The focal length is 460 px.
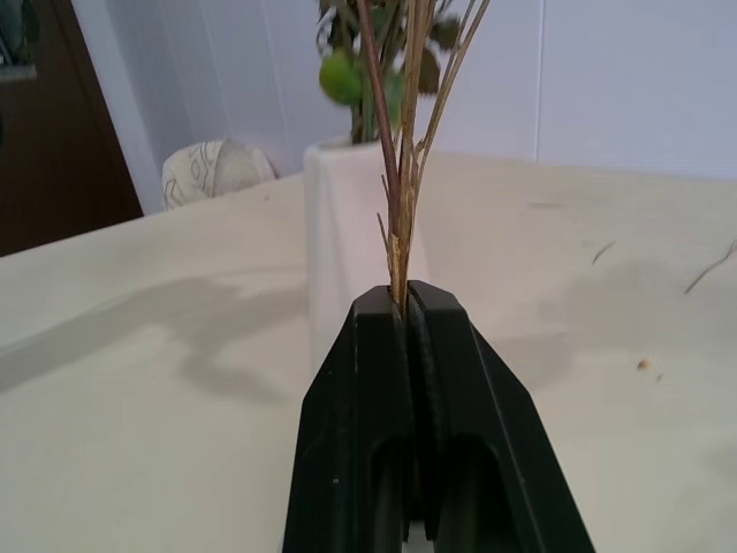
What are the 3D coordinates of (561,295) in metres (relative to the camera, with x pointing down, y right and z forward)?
(0.016, 0.158, 0.358)

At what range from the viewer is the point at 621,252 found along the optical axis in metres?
0.415

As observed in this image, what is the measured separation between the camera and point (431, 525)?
0.066 meters

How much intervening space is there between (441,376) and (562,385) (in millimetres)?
231

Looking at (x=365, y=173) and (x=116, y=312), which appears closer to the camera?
(x=365, y=173)

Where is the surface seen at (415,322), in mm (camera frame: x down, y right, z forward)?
(8, 9, 78)

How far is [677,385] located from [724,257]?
20.2cm

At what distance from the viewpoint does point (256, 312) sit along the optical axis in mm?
385

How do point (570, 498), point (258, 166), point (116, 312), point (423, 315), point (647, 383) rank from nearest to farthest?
point (570, 498) < point (423, 315) < point (647, 383) < point (116, 312) < point (258, 166)

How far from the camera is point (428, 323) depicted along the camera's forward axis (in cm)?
7.4

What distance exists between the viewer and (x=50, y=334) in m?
0.389

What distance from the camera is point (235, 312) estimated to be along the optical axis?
1.276 feet

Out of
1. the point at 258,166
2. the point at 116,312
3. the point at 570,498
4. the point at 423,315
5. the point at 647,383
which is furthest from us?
the point at 258,166

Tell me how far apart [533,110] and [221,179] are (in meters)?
0.729

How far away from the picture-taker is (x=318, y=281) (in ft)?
0.716

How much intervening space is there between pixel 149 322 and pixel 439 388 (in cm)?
38.1

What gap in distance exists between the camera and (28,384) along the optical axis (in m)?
0.324

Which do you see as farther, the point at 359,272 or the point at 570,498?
the point at 359,272

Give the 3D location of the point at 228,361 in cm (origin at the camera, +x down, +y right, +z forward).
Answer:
(6.1, -9.5, 32.4)

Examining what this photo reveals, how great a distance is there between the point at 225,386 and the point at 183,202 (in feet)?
3.139

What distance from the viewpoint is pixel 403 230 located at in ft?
0.307

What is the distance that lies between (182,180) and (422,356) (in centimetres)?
118.7

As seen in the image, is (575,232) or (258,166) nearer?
(575,232)
